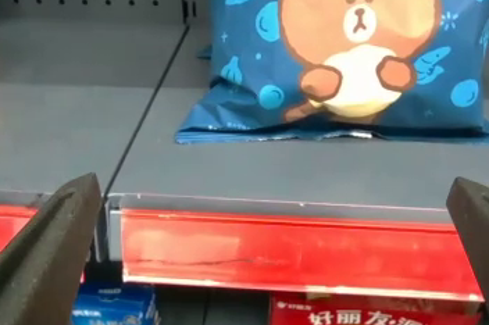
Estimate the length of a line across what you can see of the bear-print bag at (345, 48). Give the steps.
Physical size: about 17.2 cm
Edge pixels: (211, 48), (485, 48)
Apparent size = 485 - 211 = 274 px
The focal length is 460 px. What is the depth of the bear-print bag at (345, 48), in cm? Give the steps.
Depth = focal length * physical size / apparent size = 460 * 17.2 / 274 = 28.9 cm
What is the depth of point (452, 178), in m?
0.270
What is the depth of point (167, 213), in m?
0.258
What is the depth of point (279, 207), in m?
0.254
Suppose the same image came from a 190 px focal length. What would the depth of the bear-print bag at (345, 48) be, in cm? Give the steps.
Depth = focal length * physical size / apparent size = 190 * 17.2 / 274 = 11.9 cm
